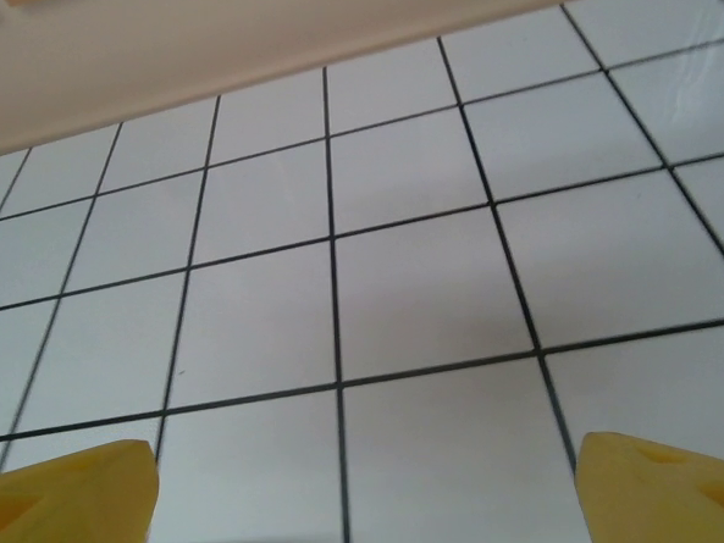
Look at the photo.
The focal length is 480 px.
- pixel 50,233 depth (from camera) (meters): 0.379
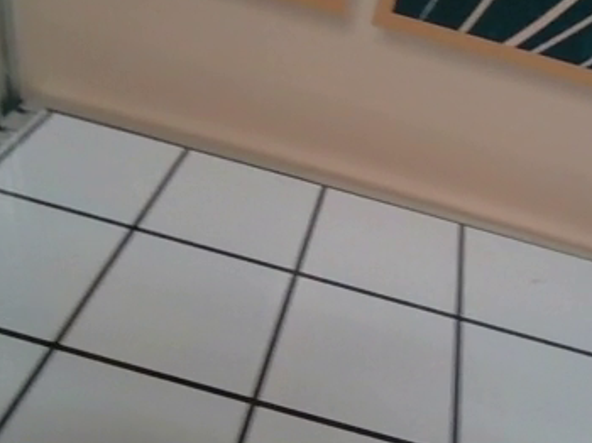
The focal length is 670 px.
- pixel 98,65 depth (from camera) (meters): 0.506
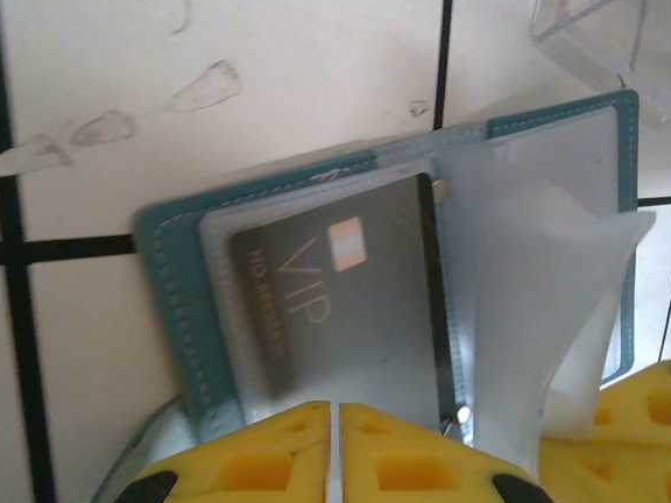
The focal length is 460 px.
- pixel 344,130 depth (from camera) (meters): 0.110
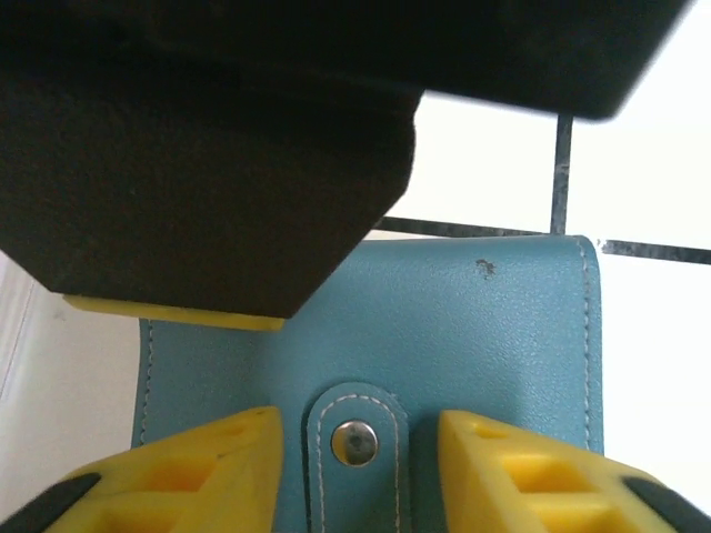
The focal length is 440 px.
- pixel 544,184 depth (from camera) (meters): 0.117
